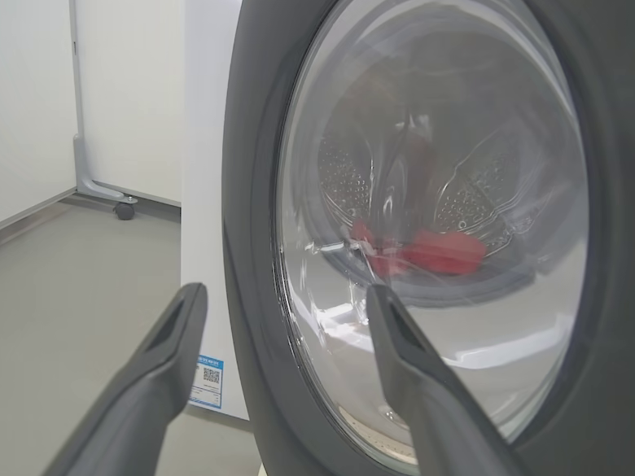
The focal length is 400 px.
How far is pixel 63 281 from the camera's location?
2.614ft

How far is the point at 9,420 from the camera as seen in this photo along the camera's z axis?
525mm

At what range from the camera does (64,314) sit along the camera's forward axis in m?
0.719

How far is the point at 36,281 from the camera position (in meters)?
0.775

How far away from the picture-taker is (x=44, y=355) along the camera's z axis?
63.3 cm

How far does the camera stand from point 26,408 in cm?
54.5

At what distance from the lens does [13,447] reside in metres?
0.495

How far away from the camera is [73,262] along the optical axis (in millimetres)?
854

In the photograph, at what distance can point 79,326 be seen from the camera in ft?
2.303
